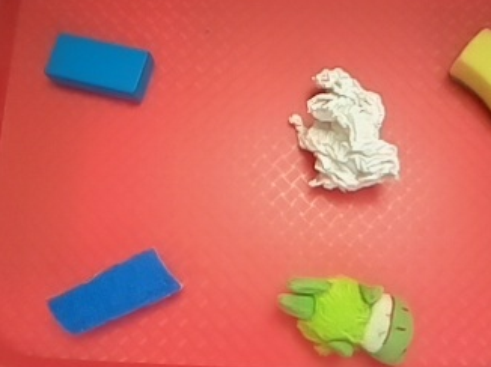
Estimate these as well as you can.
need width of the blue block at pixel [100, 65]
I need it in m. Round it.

0.03 m, roughly.

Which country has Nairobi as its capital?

Kenya

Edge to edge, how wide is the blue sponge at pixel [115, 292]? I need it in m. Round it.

I'd put it at 0.03 m.

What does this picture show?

It shows a few small objects, including two blue pieces, a crumpled white item, a green toy and part of something yellow, spread out on a red textured surface.

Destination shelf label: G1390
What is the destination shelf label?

G1390

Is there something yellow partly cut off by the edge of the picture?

Yes, a yellow object is partly visible at the right edge.

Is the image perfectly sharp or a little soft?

A little soft

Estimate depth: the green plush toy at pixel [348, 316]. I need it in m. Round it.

I'd say 0.26 m.

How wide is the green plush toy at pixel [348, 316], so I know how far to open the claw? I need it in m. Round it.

About 0.04 m across.

